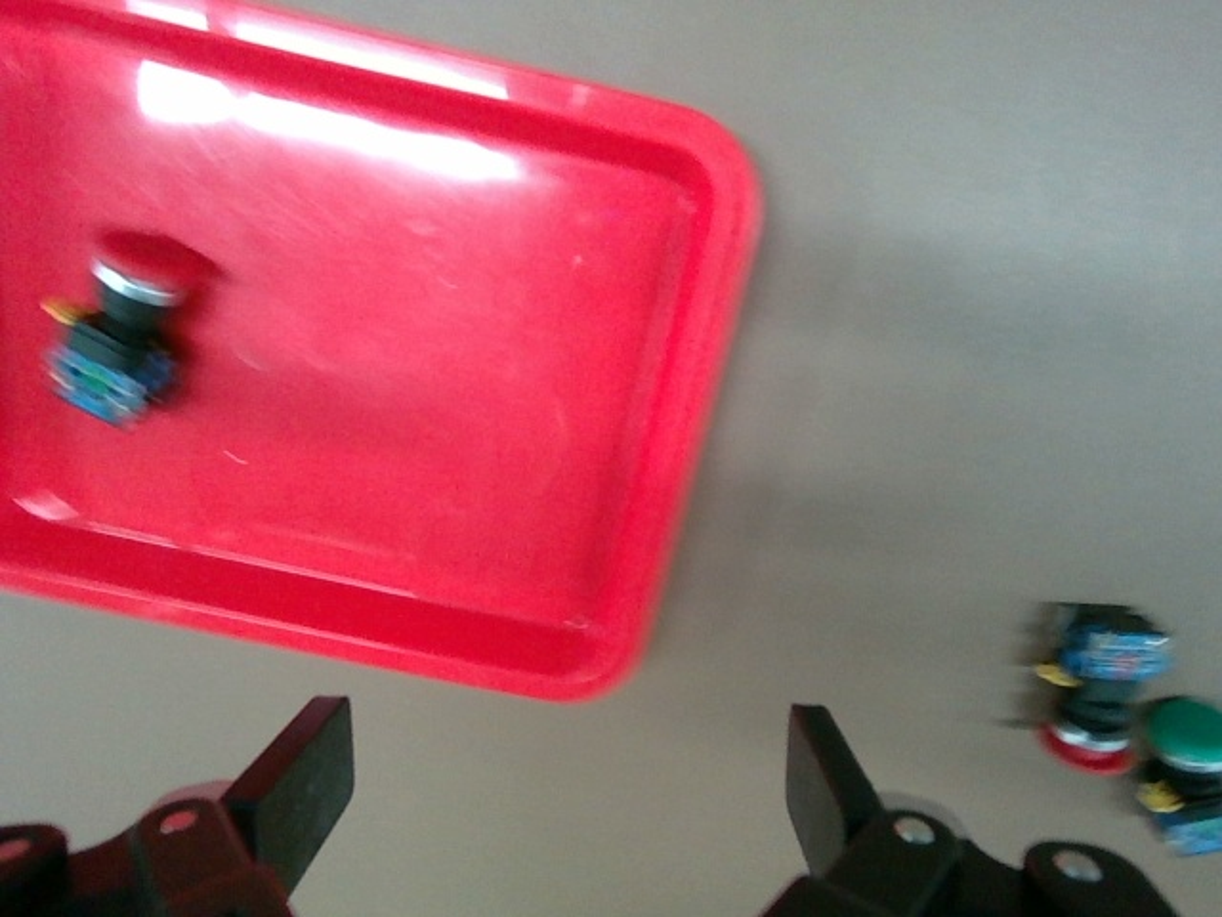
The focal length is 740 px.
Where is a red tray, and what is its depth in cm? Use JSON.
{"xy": [417, 463], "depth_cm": 34.4}
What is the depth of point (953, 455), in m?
0.34
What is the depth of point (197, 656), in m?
0.39
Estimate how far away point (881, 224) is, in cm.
30.4
